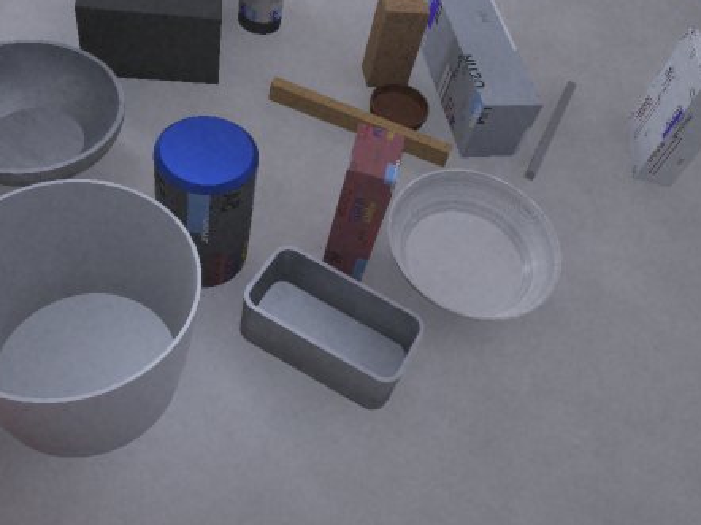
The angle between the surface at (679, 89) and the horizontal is 90°.
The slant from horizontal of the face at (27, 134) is 0°.
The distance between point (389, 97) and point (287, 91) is 10 cm.
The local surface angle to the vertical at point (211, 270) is 0°.
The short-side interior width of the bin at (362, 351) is 5 cm.
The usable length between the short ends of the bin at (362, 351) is 11 cm.
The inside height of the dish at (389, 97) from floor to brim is 1 cm.
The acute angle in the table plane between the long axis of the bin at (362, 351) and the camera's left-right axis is 28°.
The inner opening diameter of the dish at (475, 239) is 14 cm.
